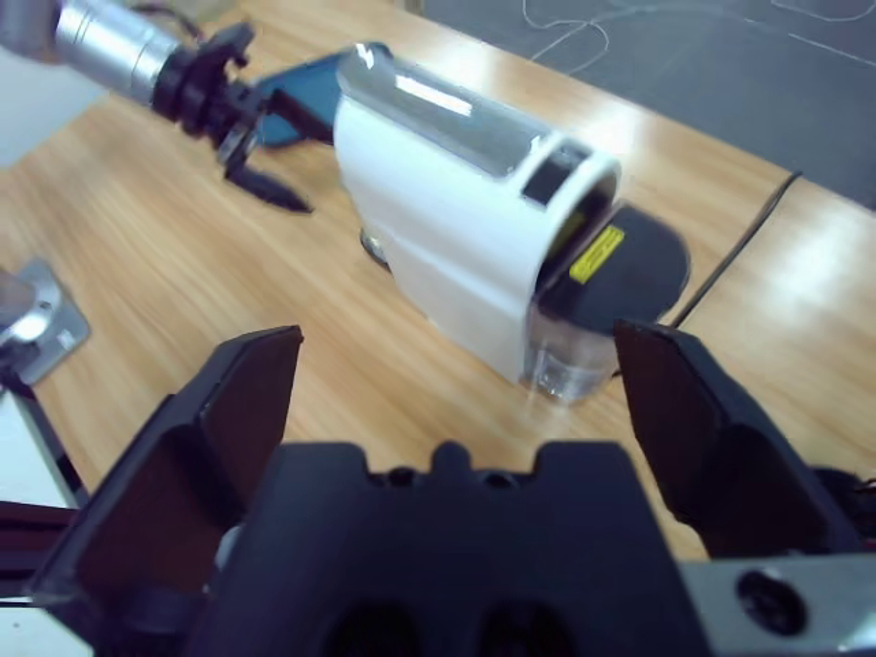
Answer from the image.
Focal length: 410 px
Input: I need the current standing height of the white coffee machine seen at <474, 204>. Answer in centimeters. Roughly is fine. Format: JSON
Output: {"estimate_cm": 22}
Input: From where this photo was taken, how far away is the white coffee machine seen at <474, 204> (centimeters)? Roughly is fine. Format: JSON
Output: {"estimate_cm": 25}
